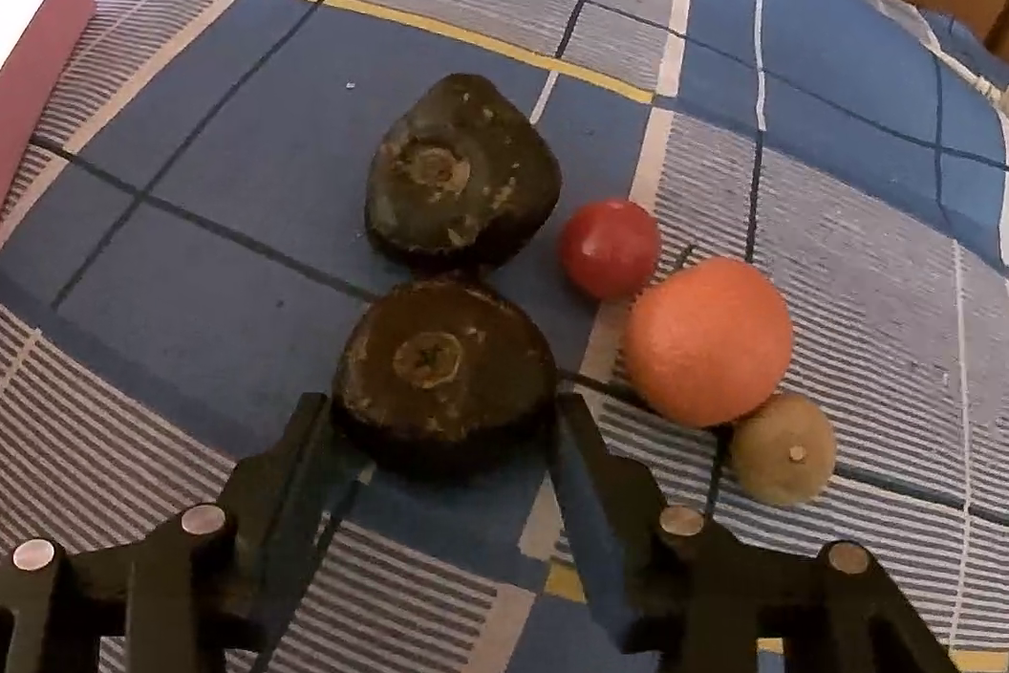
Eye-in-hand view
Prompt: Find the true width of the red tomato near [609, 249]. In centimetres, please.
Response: 2.5

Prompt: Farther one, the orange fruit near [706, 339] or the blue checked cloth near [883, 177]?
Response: blue checked cloth

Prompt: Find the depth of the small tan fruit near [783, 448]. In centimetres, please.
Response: 10.4

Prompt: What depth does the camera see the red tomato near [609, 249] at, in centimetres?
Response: 13.4

